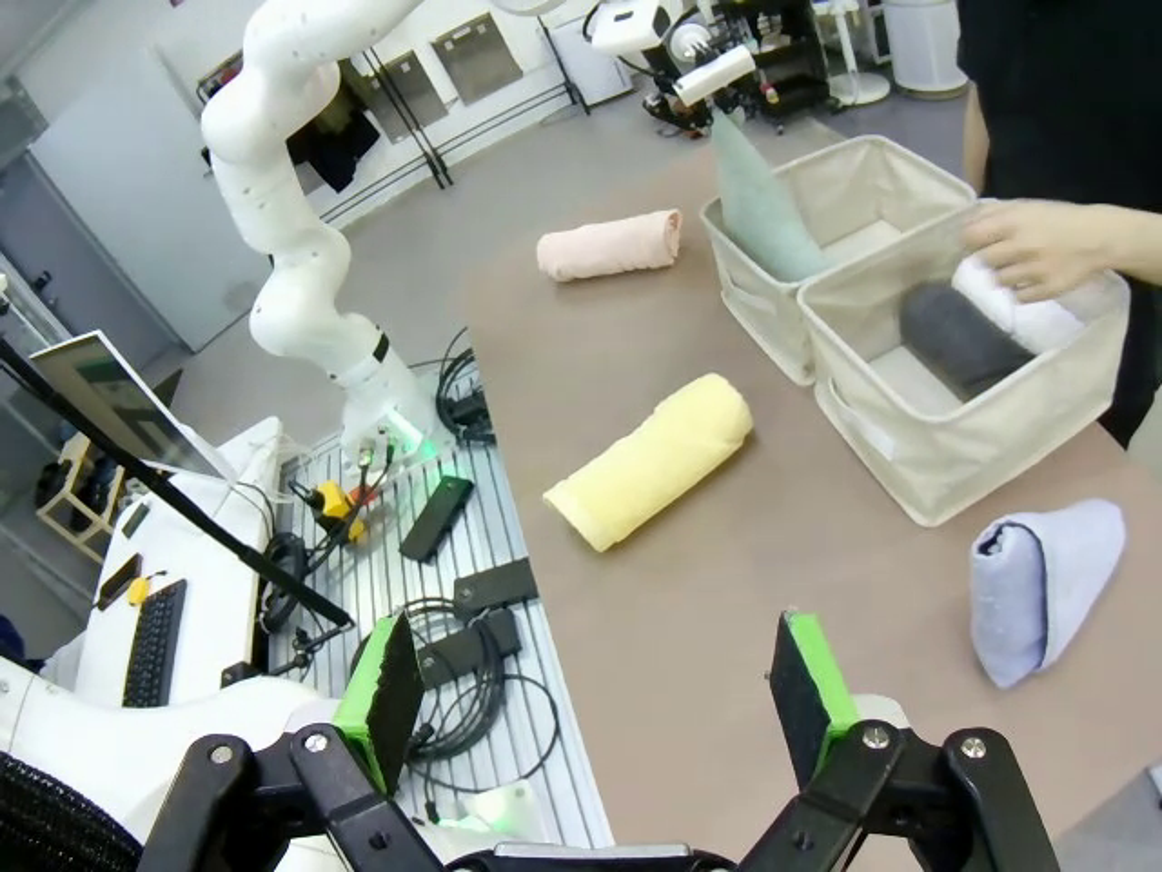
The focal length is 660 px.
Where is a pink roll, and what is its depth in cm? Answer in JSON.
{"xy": [636, 244], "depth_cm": 92.8}
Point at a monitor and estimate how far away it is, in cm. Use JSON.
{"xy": [86, 371], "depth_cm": 92.6}
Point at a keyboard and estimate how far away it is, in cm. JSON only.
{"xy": [158, 622], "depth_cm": 98.2}
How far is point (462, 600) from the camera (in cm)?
88.0
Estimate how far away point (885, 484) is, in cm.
58.4
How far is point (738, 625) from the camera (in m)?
0.569
